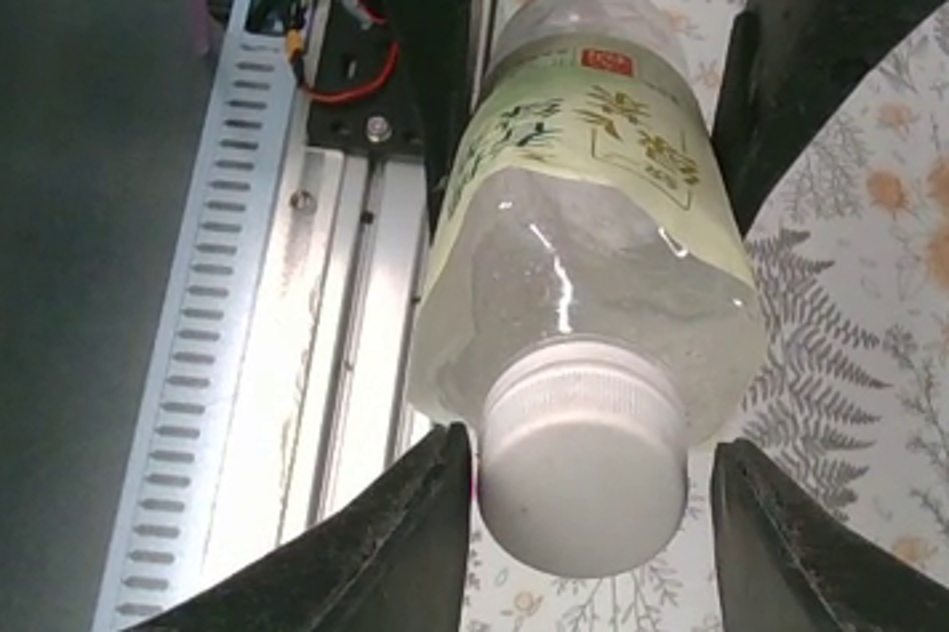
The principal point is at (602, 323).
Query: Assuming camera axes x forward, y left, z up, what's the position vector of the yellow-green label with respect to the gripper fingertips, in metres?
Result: (0.052, 0.001, 0.060)
